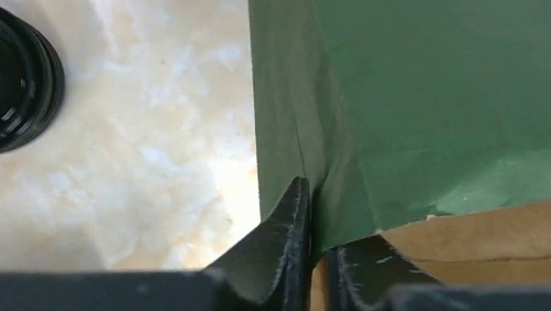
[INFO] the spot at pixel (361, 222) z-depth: 9.0 cm.
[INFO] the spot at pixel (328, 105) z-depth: 11.7 cm.
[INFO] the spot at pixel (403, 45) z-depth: 12.2 cm.
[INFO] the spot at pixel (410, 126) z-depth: 10.2 cm.
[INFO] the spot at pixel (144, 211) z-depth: 35.2 cm.
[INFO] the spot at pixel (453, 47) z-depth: 12.1 cm.
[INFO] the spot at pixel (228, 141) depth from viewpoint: 35.2 cm.
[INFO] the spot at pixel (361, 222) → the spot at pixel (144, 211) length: 28.5 cm.
